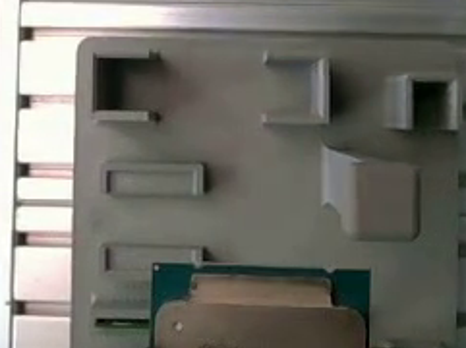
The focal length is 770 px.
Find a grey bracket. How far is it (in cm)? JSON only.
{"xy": [422, 103], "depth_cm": 42.0}
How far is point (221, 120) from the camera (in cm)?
43.8
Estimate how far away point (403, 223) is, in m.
0.295
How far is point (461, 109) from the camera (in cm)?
39.6
